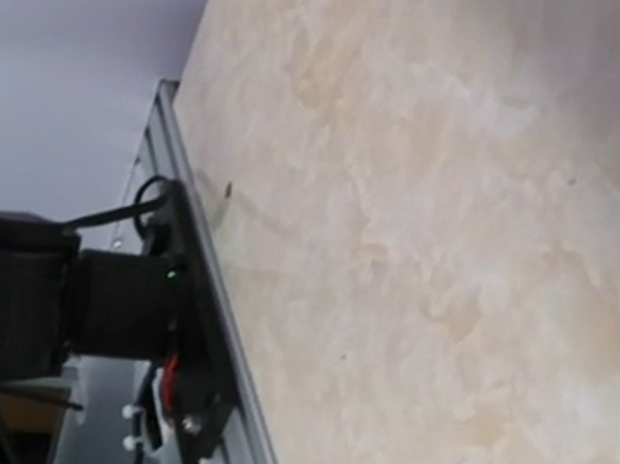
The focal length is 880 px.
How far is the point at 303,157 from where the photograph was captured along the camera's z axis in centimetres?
41.2

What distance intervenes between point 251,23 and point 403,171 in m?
0.222

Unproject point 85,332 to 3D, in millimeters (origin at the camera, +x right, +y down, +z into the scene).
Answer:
(-128, 56, 494)

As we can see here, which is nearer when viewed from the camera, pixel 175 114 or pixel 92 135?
pixel 175 114

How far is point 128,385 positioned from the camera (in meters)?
0.623

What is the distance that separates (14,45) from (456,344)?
1.560ft

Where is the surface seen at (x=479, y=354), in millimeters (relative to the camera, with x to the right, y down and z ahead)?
(52, 38, 266)

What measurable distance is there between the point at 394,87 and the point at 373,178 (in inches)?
1.44

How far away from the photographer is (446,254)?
0.952 ft

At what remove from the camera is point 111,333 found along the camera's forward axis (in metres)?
0.500

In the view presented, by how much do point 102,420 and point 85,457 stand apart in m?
0.071

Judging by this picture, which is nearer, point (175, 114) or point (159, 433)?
point (159, 433)

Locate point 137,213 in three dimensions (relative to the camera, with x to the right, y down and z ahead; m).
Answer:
(-0.109, -0.012, 0.554)

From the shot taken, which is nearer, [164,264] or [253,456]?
[253,456]

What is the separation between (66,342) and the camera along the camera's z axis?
490 mm

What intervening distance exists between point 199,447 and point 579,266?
288 mm

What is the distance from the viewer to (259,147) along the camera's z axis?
18.39 inches

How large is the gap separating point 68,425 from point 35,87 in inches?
13.60

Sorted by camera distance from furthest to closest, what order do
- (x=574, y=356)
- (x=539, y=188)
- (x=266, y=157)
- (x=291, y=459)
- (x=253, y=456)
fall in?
(x=266, y=157), (x=253, y=456), (x=291, y=459), (x=539, y=188), (x=574, y=356)

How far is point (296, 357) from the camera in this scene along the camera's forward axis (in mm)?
388

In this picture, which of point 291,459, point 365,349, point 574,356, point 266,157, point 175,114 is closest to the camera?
point 574,356

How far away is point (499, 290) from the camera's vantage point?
10.27 inches

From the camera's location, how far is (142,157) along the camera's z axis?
27.71 inches
